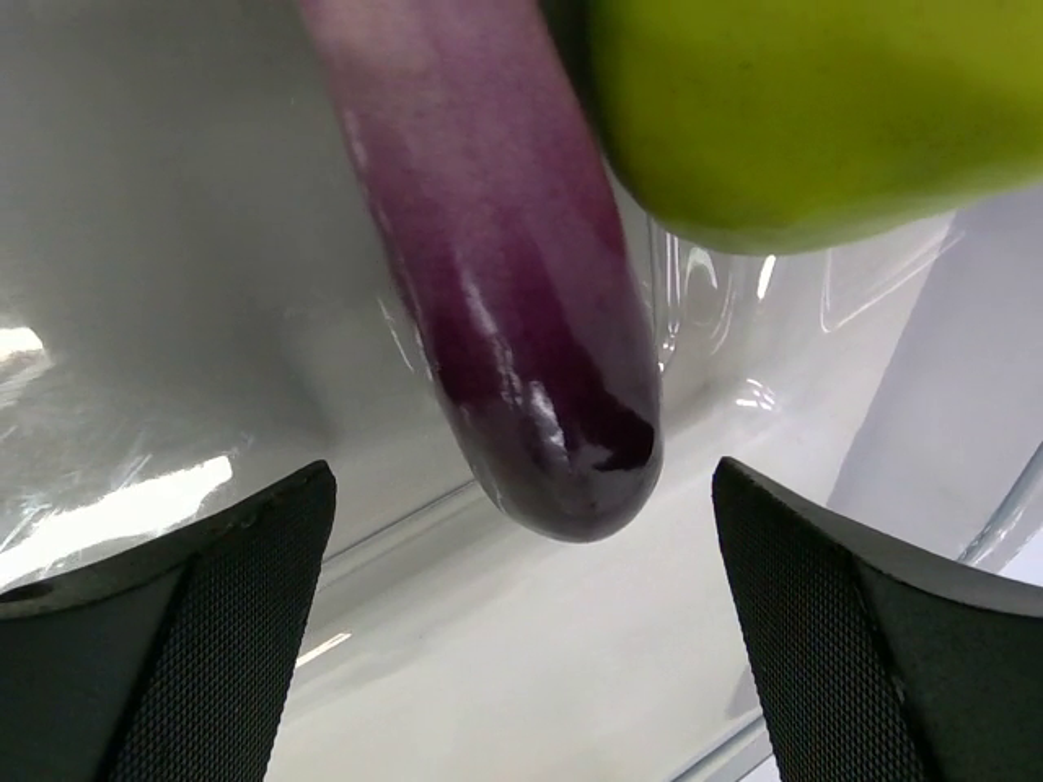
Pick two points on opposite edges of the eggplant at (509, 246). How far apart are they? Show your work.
Real size ≈ 3.6 cm
Edge pixels: (399, 287), (617, 208)
Size in pixels = √((617 - 399)² + (287 - 208)²) = 232 px
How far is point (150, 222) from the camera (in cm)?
10.9
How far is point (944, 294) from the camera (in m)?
0.249
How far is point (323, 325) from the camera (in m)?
0.135
